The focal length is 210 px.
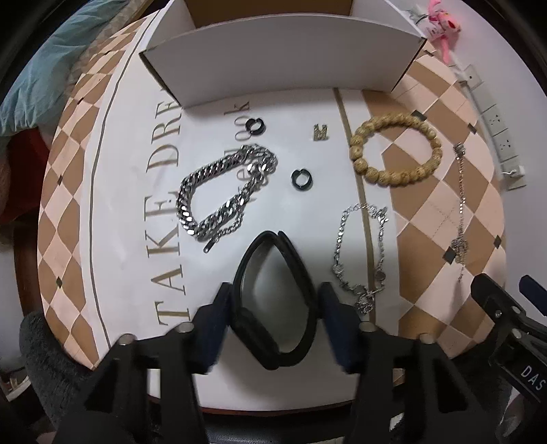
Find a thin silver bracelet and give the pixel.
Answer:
[361,252]

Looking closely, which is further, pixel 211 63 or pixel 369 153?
pixel 369 153

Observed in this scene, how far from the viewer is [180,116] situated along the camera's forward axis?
0.450 feet

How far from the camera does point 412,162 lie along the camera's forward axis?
12.8cm

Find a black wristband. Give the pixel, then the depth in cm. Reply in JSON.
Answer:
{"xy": [273, 304], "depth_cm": 12.6}

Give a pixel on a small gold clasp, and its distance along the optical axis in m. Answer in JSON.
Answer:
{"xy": [320, 131], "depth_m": 0.132}

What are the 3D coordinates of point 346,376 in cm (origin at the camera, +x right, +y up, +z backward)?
(5.2, -10.6, -12.1)

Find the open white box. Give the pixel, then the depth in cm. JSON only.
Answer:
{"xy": [284, 68], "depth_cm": 11.1}

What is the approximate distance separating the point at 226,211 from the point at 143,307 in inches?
3.86

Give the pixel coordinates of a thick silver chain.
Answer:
(223, 194)

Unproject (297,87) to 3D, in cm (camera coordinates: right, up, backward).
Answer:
(1.7, 11.2, -13.4)

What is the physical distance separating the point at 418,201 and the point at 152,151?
0.206 metres

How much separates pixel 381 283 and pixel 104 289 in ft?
0.716

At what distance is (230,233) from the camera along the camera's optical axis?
0.130 meters

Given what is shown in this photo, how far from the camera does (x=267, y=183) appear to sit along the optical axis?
131 millimetres

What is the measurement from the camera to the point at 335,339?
3.24 inches

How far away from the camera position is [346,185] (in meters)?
0.129

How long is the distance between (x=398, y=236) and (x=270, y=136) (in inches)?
4.39

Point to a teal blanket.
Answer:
(51,68)

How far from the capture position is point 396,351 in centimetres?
6.1

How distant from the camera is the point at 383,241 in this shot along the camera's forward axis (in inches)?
4.97
